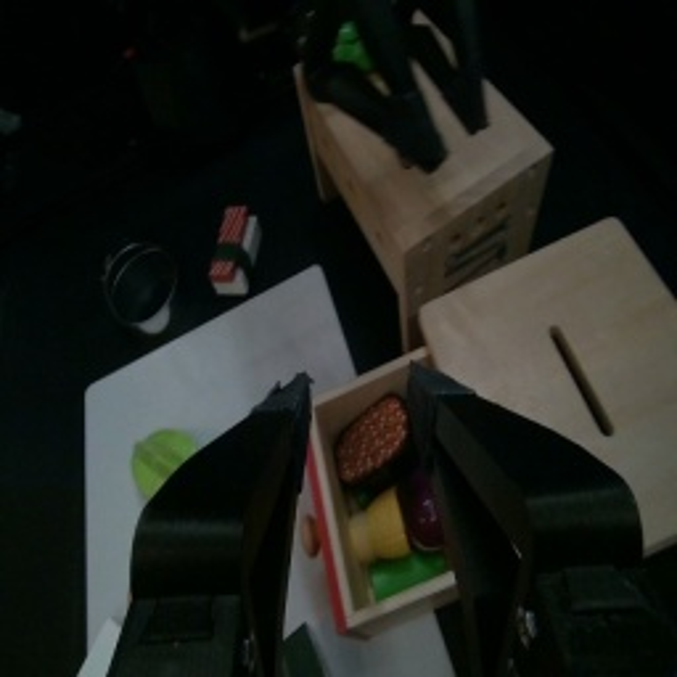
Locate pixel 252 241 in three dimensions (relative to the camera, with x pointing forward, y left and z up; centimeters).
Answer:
(46.8, 9.9, 8.0)

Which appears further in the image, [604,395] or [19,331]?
[19,331]

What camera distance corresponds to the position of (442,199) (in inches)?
11.58

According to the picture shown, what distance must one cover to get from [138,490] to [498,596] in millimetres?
337

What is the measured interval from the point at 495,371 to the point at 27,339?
53.4cm

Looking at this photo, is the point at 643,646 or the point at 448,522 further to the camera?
the point at 448,522

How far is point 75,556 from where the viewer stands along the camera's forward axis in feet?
1.210

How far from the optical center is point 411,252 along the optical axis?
28.8 centimetres

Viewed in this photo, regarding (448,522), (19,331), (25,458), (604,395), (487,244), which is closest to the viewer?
(448,522)

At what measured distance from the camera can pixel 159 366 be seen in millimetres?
443

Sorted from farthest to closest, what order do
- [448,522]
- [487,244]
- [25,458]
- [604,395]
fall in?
[25,458] → [487,244] → [604,395] → [448,522]

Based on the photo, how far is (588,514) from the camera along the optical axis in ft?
0.234

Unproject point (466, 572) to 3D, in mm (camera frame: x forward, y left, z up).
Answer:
(105, -32, -45)

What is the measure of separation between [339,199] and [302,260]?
7.8 cm

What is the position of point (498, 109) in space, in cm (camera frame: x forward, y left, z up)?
(31.8, -12.2, 13.1)

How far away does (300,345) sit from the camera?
16.61 inches

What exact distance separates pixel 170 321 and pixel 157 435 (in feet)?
0.407

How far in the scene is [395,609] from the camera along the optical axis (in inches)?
9.08

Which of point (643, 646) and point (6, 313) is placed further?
point (6, 313)

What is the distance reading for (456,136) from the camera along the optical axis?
1.037 ft

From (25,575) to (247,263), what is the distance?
11.76 inches

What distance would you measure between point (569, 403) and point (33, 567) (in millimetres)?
450

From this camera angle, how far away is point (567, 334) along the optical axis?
0.843 ft
